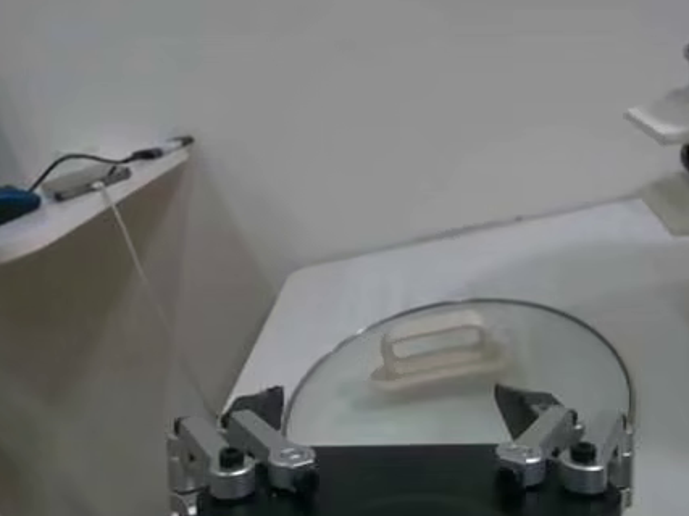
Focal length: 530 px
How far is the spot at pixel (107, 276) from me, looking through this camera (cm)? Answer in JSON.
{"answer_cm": 84.5}
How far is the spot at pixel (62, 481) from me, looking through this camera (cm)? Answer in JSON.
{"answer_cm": 104.4}
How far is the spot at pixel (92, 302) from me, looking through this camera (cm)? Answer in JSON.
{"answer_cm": 86.7}
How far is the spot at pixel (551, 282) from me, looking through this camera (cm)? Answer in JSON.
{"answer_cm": 55.0}
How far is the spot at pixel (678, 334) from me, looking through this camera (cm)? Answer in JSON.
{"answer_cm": 42.0}
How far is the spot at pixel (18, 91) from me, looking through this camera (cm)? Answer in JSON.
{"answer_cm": 75.3}
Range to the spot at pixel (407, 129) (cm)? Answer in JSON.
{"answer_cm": 69.6}
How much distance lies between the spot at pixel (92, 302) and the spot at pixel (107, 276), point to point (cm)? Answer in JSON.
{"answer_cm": 5.9}
